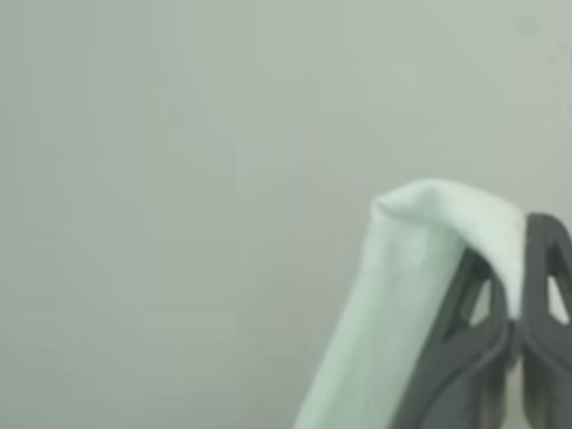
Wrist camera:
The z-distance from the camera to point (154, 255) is 45.6 centimeters.
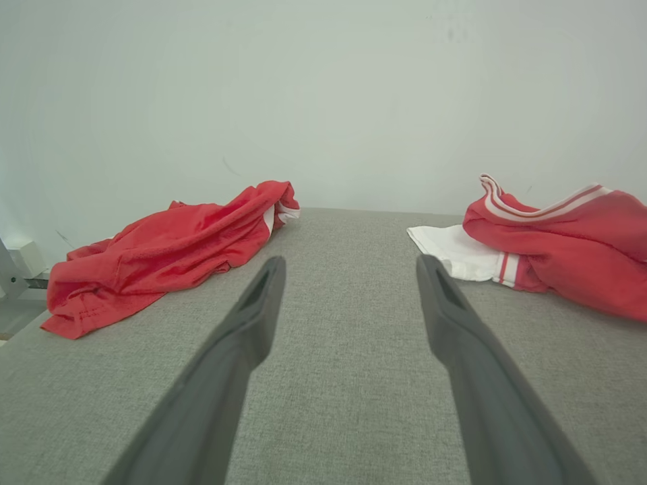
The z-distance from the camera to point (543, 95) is 51.4 centimeters.
